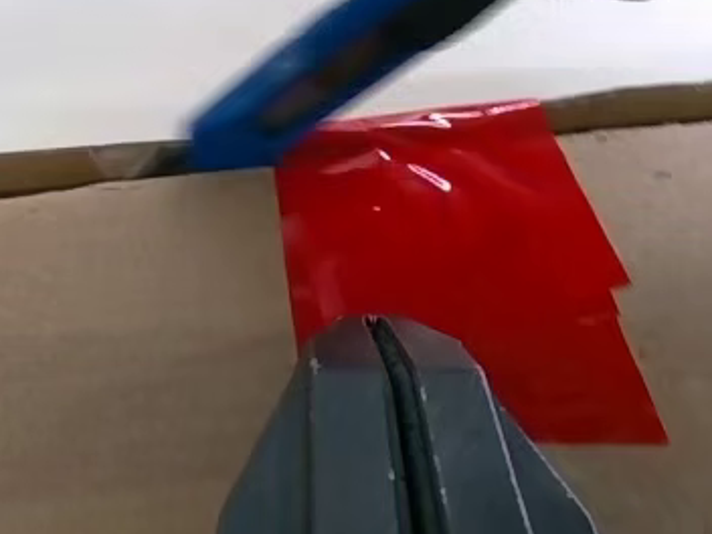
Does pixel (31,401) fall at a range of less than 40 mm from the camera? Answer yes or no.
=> no
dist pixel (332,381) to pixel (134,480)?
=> A string stretched from pixel (332,381) to pixel (134,480) would measure 34 mm.
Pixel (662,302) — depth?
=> Looking through the camera, pixel (662,302) is about 113 mm away.
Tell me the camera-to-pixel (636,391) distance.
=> The camera is separated from pixel (636,391) by 104 mm.
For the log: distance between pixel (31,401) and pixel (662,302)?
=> Pixel (31,401) and pixel (662,302) are 85 mm apart.
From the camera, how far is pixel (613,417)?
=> Pixel (613,417) sits 101 mm from the camera.
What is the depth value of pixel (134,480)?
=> From the viewpoint of this photo, pixel (134,480) is 92 mm away.
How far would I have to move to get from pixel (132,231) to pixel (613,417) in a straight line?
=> The segment joining pixel (132,231) and pixel (613,417) has a length of 71 mm.
